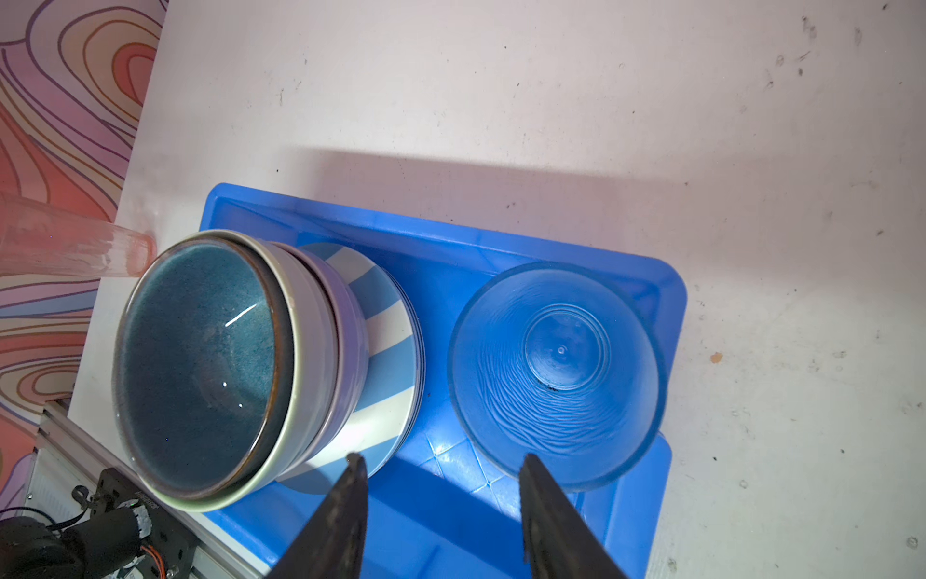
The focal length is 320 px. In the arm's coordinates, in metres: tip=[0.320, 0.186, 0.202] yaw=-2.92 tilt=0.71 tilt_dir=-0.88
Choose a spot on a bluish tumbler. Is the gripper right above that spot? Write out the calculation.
Bluish tumbler: pixel (557, 375)
Going straight down, the gripper lands at: (483, 430)
Error right in the picture ≈ 0.027 m
Error up in the picture ≈ 0.011 m
Picture right, in the arm's axes = (cos(yaw), sin(yaw)) = (cos(-2.92), sin(-2.92)) = (-0.976, -0.220)
Picture up, in the arm's axes = (-sin(yaw), cos(yaw)) = (0.220, -0.976)
Move = error right × picture right + error up × picture up = 0.027 × (-0.976, -0.220) + 0.011 × (0.220, -0.976) = (-0.024, -0.017) m
Goal = tip + move = (0.320, 0.186) + (-0.024, -0.017) = (0.296, 0.169) m
Distance to move = √((-0.024)² + (-0.017)²) = 0.029 m
Lined up (within 0.02 m)? 0.029 ≥ 0.02, so no
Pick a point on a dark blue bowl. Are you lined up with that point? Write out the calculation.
Dark blue bowl: pixel (204, 342)
Going straight down, the gripper lands at: (483, 430)
Error right in the picture ≈ -0.223 m
Error up in the picture ≈ 0.036 m
Picture right, in the arm's axes = (cos(yaw), sin(yaw)) = (cos(-2.92), sin(-2.92)) = (-0.976, -0.220)
Picture up, in the arm's axes = (-sin(yaw), cos(yaw)) = (0.220, -0.976)
Move = error right × picture right + error up × picture up = -0.223 × (-0.976, -0.220) + 0.036 × (0.220, -0.976) = (0.226, 0.014) m
Goal = tip + move = (0.320, 0.186) + (0.226, 0.014) = (0.546, 0.200) m
Distance to move = √(0.226² + 0.014²) = 0.226 m
Lined up (within 0.02 m)? 0.226 ≥ 0.02, so no
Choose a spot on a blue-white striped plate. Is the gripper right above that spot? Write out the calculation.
Blue-white striped plate: pixel (377, 427)
Going straight down, the gripper lands at: (483, 430)
Error right in the picture ≈ -0.112 m
Error up in the picture ≈ -0.028 m
Picture right, in the arm's axes = (cos(yaw), sin(yaw)) = (cos(-2.92), sin(-2.92)) = (-0.976, -0.220)
Picture up, in the arm's axes = (-sin(yaw), cos(yaw)) = (0.220, -0.976)
Move = error right × picture right + error up × picture up = -0.112 × (-0.976, -0.220) + (-0.028) × (0.220, -0.976) = (0.103, 0.052) m
Goal = tip + move = (0.320, 0.186) + (0.103, 0.052) = (0.423, 0.238) m
Distance to move = √(0.103² + 0.052²) = 0.115 m
Lined up (within 0.02 m)? 0.115 ≥ 0.02, so no
